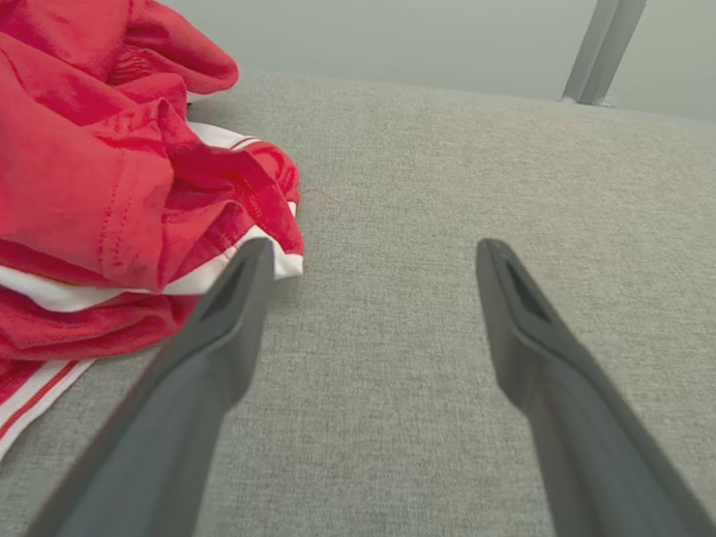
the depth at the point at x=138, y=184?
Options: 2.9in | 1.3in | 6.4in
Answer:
6.4in
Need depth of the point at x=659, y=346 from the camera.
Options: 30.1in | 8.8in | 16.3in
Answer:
8.8in
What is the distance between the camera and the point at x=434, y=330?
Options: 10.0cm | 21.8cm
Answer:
21.8cm
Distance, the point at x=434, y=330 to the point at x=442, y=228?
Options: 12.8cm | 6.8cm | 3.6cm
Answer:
6.8cm
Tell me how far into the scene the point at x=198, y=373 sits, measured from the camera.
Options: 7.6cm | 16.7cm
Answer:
7.6cm
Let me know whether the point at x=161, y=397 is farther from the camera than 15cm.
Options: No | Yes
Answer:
No
